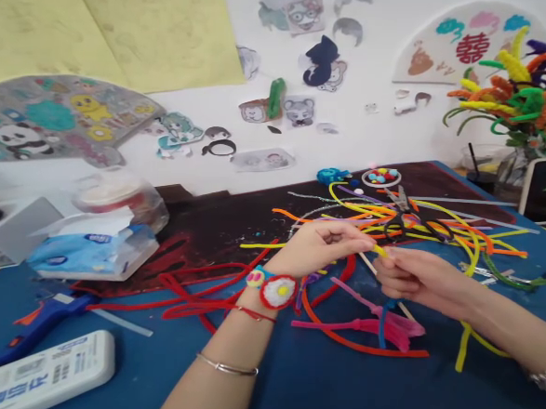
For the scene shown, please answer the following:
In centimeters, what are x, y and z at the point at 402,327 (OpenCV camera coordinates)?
(14.6, 18.0, 32.8)

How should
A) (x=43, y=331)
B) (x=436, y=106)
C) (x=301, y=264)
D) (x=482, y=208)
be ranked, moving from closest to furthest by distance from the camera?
1. (x=301, y=264)
2. (x=43, y=331)
3. (x=482, y=208)
4. (x=436, y=106)

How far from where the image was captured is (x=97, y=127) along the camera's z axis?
58.2cm

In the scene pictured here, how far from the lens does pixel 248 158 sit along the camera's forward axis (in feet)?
2.155

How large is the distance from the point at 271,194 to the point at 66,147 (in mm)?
412

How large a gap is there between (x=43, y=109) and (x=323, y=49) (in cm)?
50.9

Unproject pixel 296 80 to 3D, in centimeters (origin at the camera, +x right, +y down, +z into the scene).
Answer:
(4.5, -31.2, 52.8)

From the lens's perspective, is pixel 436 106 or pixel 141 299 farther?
pixel 436 106

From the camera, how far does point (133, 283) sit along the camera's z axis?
0.496 meters

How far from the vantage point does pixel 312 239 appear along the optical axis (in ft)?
1.046

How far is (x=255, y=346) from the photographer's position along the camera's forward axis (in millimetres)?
289

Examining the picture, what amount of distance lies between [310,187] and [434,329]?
1.367 ft

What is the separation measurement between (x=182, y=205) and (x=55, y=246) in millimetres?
248

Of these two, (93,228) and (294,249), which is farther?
(93,228)

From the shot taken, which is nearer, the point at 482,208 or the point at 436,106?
the point at 482,208

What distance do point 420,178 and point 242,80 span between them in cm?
45.2

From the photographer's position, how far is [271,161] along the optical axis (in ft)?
2.184

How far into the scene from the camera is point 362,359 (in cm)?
32.0

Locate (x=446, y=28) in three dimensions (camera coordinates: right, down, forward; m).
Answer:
(0.321, -0.433, 0.463)

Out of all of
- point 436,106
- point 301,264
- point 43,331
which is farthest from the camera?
point 436,106

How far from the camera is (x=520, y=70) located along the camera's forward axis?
314 mm

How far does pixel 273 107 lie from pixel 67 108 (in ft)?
1.175

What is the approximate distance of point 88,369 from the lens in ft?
1.190
